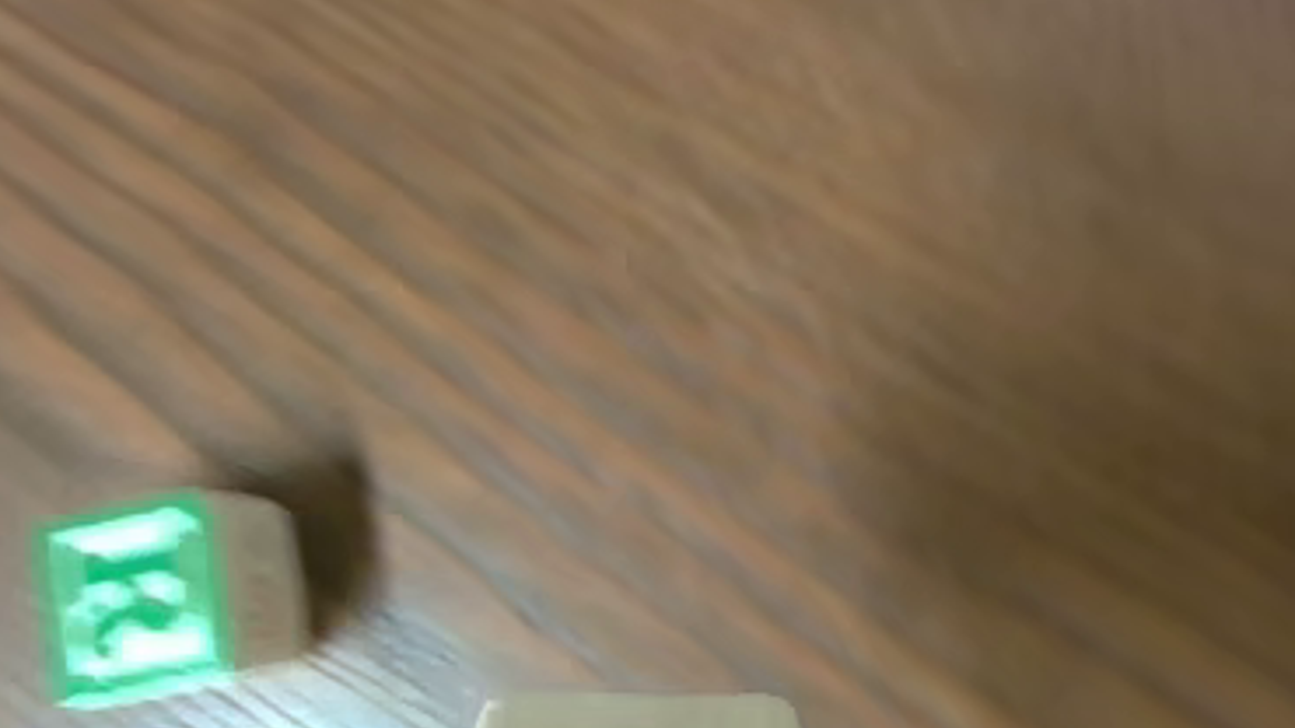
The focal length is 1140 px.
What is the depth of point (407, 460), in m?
0.204
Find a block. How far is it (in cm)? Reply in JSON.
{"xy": [173, 600], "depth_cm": 17.5}
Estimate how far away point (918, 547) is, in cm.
19.0
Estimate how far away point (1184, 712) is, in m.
0.181
